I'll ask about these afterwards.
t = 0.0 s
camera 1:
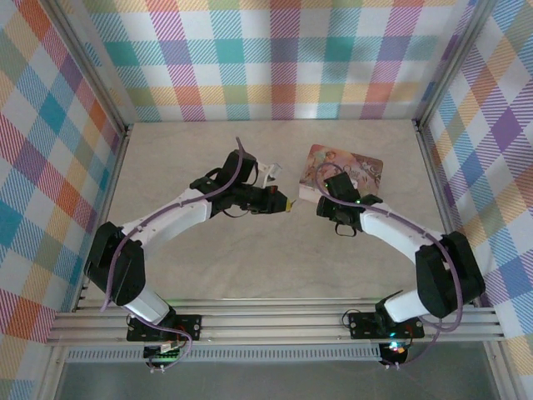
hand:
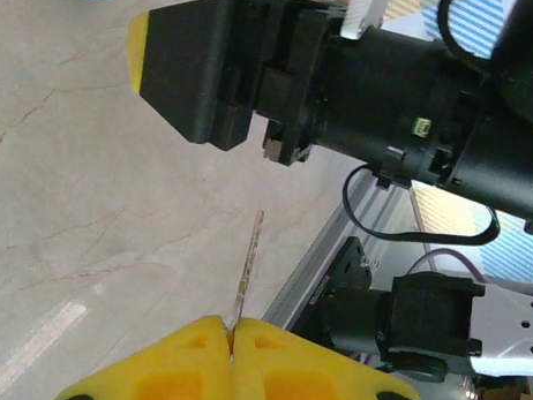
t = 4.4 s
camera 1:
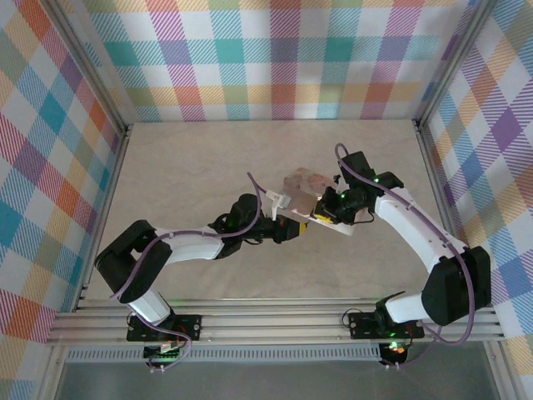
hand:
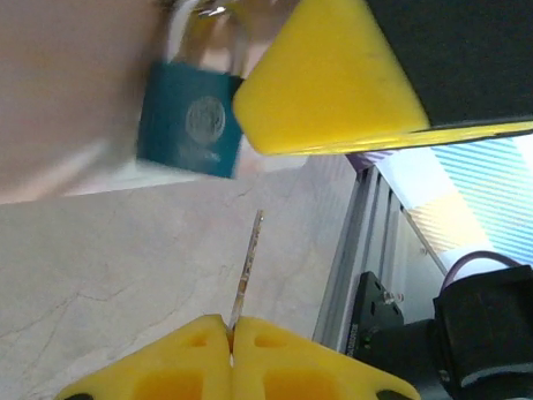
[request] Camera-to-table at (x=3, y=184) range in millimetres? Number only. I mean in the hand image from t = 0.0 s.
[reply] 231
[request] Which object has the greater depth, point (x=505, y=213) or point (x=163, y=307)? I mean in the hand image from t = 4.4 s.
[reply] point (x=505, y=213)
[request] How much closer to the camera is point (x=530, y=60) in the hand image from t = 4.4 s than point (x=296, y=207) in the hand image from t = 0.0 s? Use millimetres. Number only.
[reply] 387
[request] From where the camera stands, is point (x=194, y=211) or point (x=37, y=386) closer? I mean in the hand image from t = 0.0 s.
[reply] point (x=37, y=386)
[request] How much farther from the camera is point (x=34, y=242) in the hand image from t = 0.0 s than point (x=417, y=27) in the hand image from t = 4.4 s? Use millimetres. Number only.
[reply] 165
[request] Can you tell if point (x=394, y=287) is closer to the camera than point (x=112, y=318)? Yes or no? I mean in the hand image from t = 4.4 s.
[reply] No
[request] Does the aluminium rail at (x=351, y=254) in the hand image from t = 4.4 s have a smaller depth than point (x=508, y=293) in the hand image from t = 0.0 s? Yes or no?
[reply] No
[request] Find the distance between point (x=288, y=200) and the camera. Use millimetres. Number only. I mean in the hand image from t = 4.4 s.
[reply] 420
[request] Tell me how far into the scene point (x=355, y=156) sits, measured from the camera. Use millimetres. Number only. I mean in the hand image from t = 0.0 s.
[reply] 200
